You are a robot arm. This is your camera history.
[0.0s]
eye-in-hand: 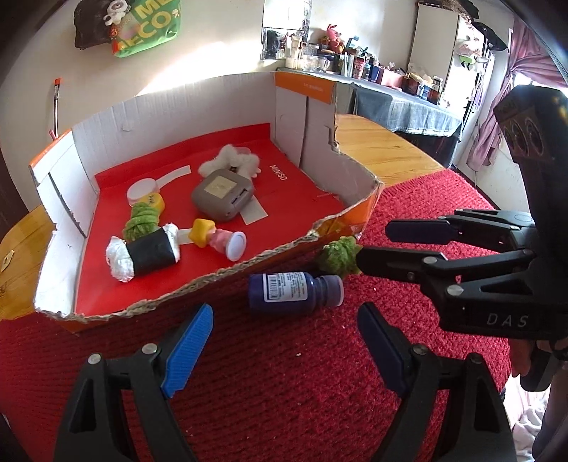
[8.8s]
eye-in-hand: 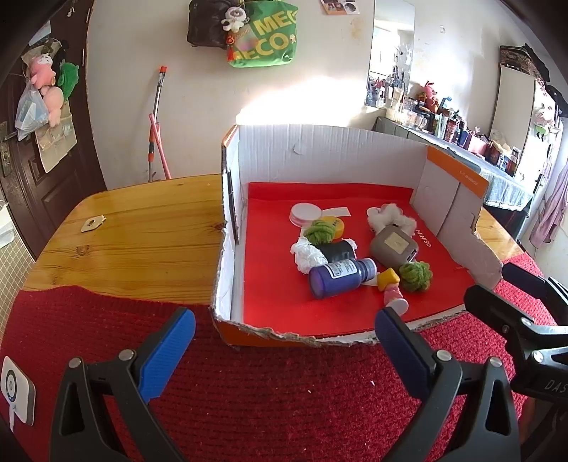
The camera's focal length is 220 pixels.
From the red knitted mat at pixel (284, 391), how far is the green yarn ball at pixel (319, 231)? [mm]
149 mm.
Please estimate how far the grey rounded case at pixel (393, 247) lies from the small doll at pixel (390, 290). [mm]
56 mm.
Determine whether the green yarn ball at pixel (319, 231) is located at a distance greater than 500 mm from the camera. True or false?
False.
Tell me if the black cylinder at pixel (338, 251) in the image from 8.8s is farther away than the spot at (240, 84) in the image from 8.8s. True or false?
False.
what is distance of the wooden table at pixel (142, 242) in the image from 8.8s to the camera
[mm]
235 mm.
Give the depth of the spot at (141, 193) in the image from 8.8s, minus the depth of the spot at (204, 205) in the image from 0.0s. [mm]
154 mm.
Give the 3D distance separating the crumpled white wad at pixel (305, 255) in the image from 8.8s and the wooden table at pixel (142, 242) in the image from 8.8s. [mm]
204 mm.
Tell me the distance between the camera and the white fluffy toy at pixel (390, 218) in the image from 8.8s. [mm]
246 mm.
